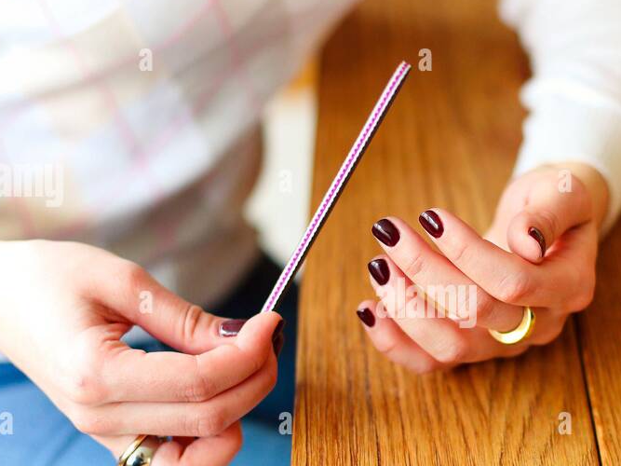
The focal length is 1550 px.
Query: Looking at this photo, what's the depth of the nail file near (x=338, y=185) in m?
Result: 0.666 m
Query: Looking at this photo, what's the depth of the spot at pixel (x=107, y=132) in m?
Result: 0.804 m
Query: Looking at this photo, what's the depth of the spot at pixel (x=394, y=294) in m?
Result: 0.673 m
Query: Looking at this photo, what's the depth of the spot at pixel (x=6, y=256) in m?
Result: 0.676 m
